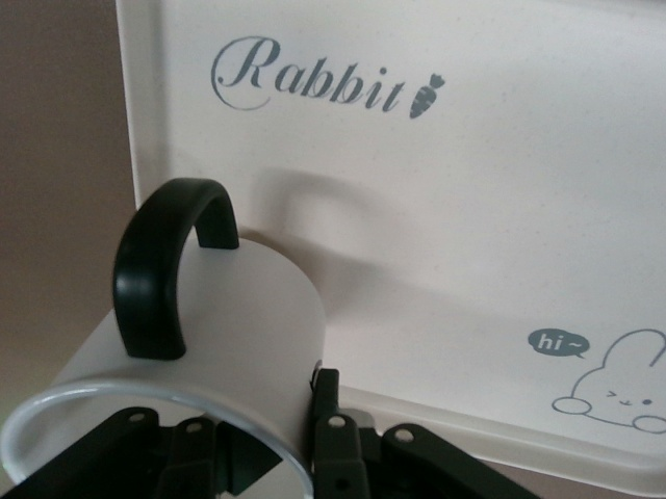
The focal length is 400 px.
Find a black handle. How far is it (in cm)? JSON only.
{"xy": [185, 203], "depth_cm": 11.2}
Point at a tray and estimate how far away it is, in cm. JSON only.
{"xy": [452, 160], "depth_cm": 15.6}
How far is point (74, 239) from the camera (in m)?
0.21
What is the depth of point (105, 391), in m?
0.11
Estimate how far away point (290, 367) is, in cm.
13.4
